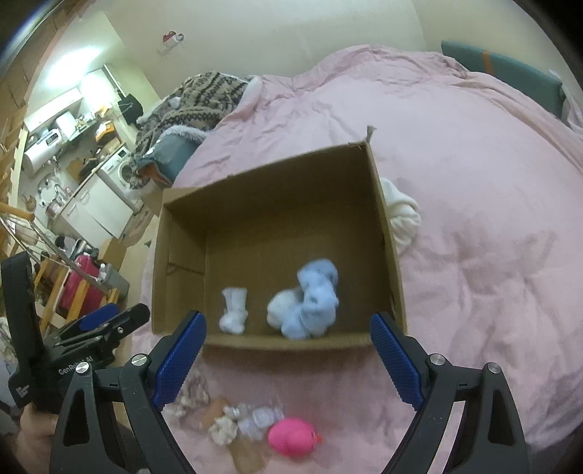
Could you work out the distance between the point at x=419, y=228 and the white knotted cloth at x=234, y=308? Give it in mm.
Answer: 281 mm
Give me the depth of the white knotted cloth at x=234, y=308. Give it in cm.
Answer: 29.1 cm
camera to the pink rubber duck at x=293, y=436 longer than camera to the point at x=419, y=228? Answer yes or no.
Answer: no
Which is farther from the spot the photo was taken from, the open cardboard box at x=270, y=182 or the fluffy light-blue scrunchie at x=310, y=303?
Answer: the open cardboard box
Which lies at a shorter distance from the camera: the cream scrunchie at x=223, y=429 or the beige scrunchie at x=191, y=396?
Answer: the cream scrunchie
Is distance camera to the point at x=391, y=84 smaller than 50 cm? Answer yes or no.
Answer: no
